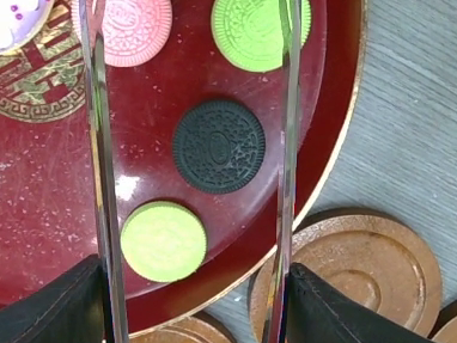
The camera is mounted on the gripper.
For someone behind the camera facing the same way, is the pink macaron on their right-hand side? No
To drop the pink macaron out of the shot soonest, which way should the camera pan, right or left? Right
